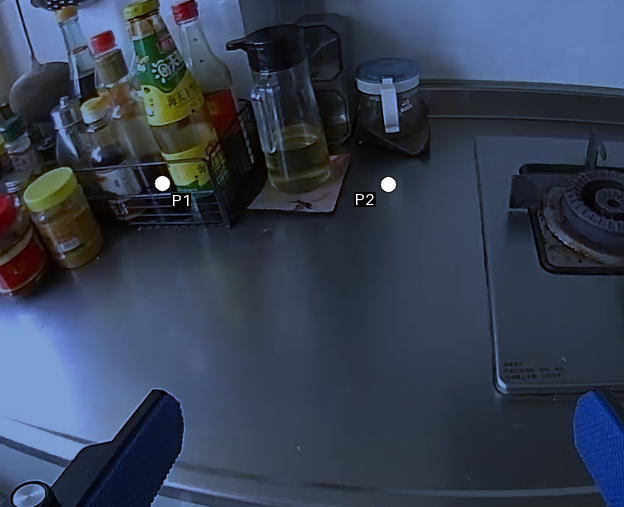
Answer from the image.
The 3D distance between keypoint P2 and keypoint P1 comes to 27 cm.
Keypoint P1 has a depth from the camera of 56 cm.
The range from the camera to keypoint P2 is 58 cm.
